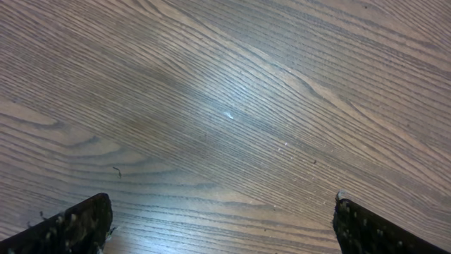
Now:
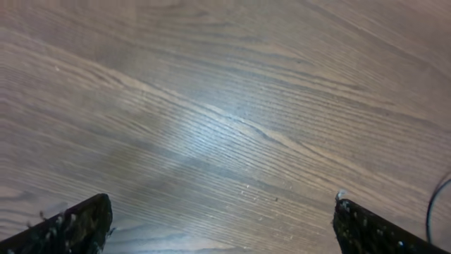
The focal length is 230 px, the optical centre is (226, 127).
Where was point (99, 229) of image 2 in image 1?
on the gripper
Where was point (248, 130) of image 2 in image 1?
[294, 82]
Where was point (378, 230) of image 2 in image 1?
on the gripper
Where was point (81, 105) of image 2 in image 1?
[114, 33]
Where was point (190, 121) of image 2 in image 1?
[232, 65]
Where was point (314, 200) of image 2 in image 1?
[355, 167]
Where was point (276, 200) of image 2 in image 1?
[314, 162]
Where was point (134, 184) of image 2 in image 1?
[167, 127]
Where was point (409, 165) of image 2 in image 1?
out of view
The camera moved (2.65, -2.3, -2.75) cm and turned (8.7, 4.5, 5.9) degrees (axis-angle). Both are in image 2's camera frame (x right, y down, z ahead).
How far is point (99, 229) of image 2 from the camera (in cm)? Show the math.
Same point in image 1: it moves with the camera, so can't triangulate
Depth ≈ 8.7 cm
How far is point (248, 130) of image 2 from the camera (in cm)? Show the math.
Same point in image 1: (294, 82)
Lens distortion: small
Corrected for the turn = (294, 82) rotated by (-8.7, -4.5, -5.9) degrees = (271, 112)
Shift in x = 271 - 248 = 23 px
Pixels from centre = 271 - 226 = 45 px
Depth = (focal length · move right - pixels from centre · move ahead) / shift = (230 · 2.65 - 45 · (-2.75)) / 23 = (609.5 - (-123.75)) / 23 = 733.25 / 23 = 31.9 cm
